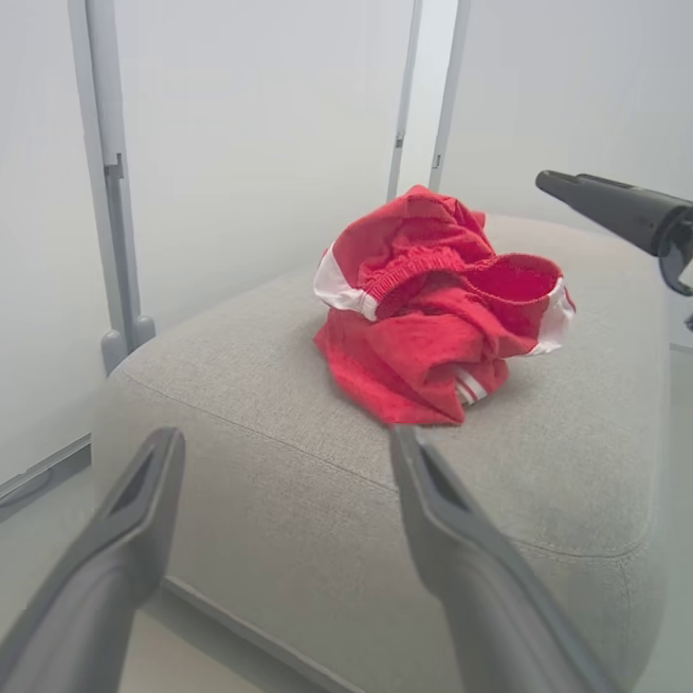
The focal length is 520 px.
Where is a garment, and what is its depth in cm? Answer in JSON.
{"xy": [445, 308], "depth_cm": 41.8}
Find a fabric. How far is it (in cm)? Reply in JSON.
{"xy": [290, 551], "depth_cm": 43.9}
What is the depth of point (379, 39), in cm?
123.8
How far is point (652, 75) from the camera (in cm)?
106.9
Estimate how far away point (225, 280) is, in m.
1.071
